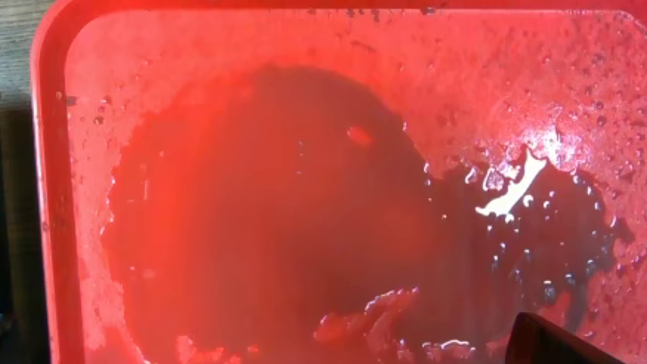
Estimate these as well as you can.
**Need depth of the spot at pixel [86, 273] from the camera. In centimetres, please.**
24.5 centimetres

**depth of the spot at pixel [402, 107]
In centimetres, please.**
29.6 centimetres

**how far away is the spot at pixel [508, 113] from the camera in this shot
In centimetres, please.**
31.7 centimetres

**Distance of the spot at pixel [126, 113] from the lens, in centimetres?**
24.9 centimetres

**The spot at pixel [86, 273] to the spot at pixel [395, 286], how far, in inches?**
7.0 inches

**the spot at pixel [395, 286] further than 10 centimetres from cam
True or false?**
True

